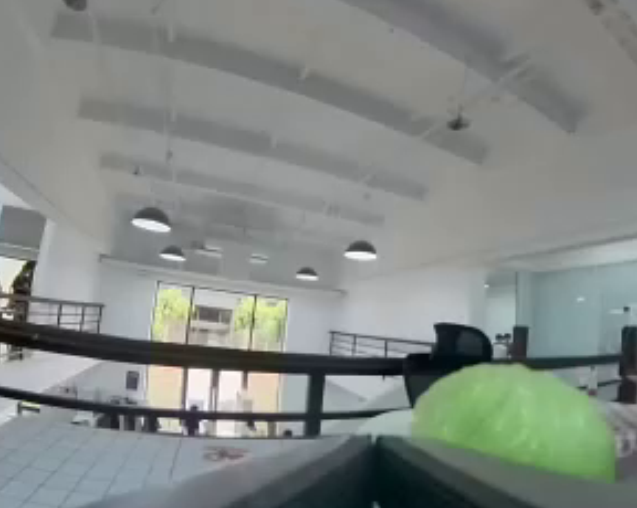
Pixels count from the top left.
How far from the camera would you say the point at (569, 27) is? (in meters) 2.058 m
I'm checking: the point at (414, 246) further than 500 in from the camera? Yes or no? No
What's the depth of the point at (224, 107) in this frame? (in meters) 4.059 m
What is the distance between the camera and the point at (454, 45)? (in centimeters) 252.4 cm
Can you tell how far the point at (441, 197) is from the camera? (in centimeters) 520.7 cm
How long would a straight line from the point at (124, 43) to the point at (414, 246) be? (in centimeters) 487.5 cm
